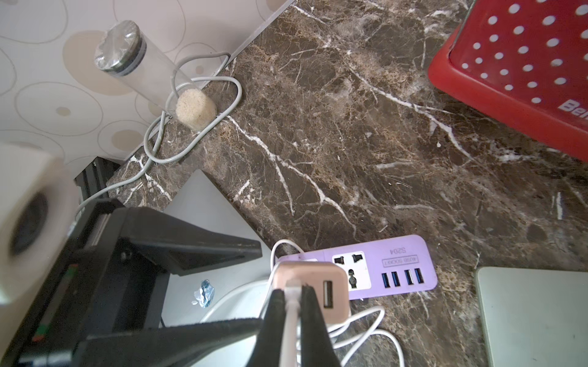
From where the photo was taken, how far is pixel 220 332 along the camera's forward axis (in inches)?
4.12

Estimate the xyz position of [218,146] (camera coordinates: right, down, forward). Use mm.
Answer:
(-131, -57, 361)

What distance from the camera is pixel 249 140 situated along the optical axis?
34.3 cm

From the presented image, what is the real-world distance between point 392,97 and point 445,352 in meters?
0.282

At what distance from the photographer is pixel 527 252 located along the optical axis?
0.673 ft

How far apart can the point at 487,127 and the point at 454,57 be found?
3.46 inches

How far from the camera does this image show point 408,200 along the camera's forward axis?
0.817 feet

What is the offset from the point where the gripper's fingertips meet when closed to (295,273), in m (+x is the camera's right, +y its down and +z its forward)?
(0.001, -0.005, 0.015)

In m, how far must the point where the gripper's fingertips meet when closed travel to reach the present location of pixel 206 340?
0.049

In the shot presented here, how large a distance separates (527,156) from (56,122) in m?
0.711

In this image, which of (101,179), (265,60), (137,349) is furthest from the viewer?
(101,179)

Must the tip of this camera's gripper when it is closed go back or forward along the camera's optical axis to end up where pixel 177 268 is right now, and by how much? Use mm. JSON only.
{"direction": "forward", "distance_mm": 56}

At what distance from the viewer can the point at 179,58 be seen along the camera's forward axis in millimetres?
417

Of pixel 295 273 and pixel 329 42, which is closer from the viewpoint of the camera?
pixel 295 273

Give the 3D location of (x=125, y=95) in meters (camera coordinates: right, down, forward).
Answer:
(-0.334, -0.161, 0.408)

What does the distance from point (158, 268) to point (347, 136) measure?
25.6 cm

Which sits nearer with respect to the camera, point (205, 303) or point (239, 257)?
point (239, 257)

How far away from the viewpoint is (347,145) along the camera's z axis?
0.290m

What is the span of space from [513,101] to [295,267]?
0.267 m

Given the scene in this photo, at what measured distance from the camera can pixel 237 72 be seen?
393 millimetres

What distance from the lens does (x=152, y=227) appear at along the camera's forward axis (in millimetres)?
121

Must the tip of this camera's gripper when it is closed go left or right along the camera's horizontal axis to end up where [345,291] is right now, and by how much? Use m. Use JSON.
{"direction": "right", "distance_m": 0.026}

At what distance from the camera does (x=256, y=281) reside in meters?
0.264

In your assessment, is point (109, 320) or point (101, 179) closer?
point (109, 320)

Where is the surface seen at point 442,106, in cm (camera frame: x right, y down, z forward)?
(19.3, -9.1, 26.4)

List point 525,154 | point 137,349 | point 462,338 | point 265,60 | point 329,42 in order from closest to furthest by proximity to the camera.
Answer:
point 137,349 < point 462,338 < point 525,154 < point 329,42 < point 265,60

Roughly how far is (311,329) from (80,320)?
0.102 m
